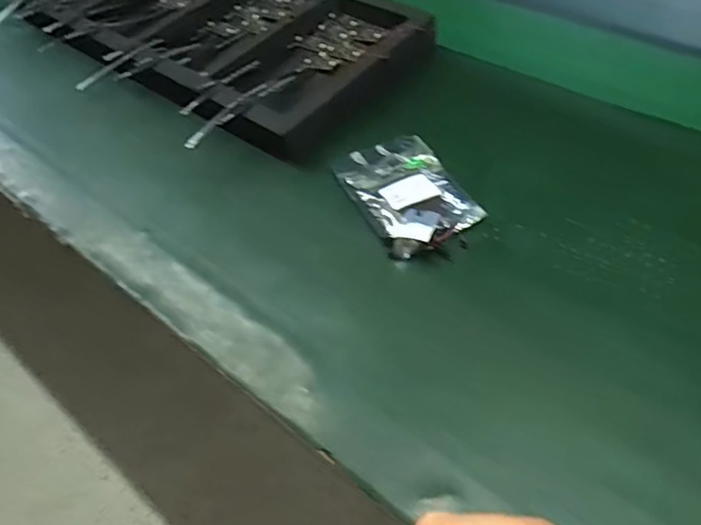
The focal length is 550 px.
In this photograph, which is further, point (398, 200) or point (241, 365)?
point (398, 200)

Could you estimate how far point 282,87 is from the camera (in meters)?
0.529

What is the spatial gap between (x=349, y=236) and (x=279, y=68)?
250 mm

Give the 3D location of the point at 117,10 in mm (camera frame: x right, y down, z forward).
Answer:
(-285, -310, 694)

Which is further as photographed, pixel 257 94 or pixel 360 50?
pixel 360 50

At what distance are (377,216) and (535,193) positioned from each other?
0.412ft

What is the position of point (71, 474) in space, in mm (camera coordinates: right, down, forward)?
(-538, 412, 1106)

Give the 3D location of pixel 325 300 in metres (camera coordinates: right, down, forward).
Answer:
(-0.017, 0.027, 0.388)

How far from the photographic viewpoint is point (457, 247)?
0.401 metres

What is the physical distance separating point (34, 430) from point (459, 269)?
3.636ft

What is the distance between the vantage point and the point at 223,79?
54.1cm

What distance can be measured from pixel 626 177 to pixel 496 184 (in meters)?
0.109

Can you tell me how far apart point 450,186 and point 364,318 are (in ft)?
0.448

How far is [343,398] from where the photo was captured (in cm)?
34.0

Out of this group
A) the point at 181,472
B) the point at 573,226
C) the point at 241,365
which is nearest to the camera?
the point at 241,365

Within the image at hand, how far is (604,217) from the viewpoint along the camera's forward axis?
0.397 m

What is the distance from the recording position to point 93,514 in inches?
40.96

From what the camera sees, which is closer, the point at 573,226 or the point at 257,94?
the point at 573,226

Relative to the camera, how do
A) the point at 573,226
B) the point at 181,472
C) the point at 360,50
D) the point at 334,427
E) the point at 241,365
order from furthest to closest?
the point at 181,472 → the point at 360,50 → the point at 573,226 → the point at 241,365 → the point at 334,427

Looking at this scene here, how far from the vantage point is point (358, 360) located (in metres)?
0.359

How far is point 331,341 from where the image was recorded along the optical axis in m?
0.368

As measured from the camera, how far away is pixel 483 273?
390 millimetres

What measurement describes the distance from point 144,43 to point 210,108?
0.545ft
